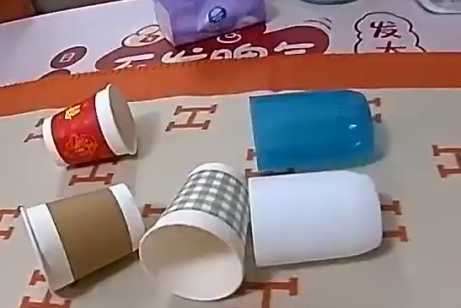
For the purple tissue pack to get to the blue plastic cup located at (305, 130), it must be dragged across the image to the right.
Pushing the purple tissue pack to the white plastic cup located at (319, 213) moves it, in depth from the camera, closer
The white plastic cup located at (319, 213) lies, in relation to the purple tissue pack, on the right side of it in the image.
